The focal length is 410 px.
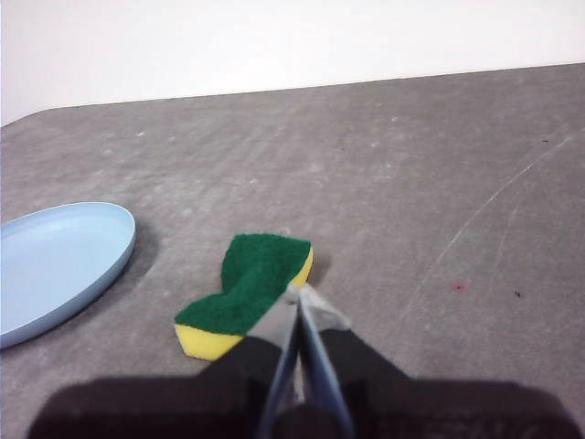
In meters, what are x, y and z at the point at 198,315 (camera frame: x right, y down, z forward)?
(-0.065, 0.063, 0.264)

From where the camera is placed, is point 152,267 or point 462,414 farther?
point 152,267

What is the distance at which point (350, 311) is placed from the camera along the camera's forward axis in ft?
0.96

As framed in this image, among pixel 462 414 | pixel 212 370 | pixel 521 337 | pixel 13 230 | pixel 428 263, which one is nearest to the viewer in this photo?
pixel 462 414

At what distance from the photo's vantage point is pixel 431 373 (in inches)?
9.59

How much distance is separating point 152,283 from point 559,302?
31.1cm

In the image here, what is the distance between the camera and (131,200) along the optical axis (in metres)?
0.50

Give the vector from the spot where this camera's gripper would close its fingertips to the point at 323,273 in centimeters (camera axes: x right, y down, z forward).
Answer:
(1.9, 1.9, 20.0)

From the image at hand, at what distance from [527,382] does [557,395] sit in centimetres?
1.5

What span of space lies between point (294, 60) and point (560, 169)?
0.52m

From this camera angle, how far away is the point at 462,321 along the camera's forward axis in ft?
0.89

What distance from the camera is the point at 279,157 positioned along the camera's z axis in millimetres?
537

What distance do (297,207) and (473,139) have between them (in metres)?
0.23

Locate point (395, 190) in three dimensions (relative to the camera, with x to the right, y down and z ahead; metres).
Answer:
(0.097, -0.028, 0.421)

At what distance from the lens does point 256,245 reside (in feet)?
1.04

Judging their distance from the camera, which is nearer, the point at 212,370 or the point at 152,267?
the point at 212,370

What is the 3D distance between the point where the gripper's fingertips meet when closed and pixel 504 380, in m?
0.17

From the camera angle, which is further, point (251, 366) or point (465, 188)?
point (465, 188)

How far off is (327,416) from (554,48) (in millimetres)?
769

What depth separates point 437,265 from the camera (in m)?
0.32

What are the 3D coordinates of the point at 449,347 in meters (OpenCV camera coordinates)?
(0.093, 0.080, 0.257)

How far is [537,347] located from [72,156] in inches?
26.92

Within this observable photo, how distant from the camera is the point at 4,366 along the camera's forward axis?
30.2cm

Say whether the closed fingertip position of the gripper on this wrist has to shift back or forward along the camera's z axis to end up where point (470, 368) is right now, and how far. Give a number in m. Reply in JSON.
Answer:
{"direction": "forward", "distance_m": 0.110}

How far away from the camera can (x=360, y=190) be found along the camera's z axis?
432mm

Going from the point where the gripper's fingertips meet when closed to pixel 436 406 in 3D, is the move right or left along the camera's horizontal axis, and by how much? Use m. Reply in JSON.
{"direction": "right", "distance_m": 0.018}

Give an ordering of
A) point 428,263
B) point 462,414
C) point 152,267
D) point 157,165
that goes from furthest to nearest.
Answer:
point 157,165 > point 152,267 > point 428,263 > point 462,414
